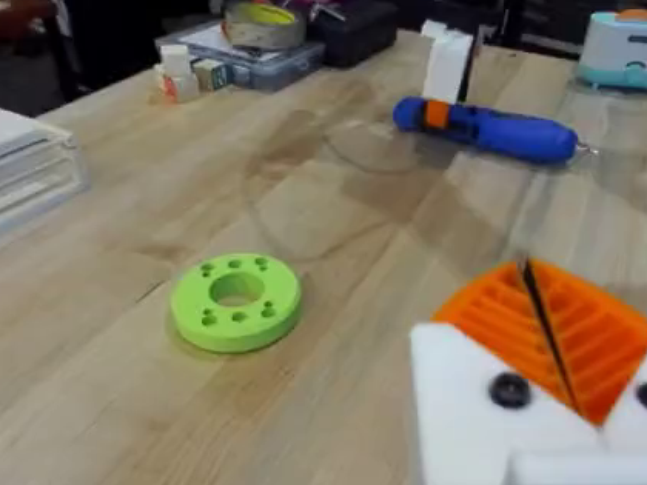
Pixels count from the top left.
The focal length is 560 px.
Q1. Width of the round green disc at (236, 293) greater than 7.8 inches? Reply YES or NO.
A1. NO

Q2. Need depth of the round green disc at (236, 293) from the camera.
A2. 40.9 centimeters

